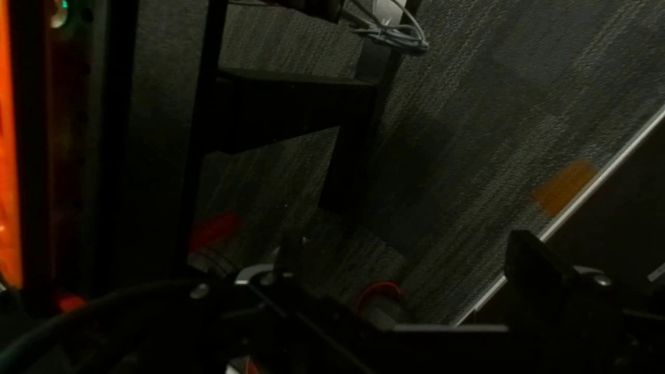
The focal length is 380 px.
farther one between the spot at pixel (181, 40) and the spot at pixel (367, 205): the spot at pixel (367, 205)
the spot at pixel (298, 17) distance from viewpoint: 100.8cm
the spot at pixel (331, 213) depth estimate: 109.7cm
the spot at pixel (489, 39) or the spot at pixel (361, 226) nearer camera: the spot at pixel (489, 39)
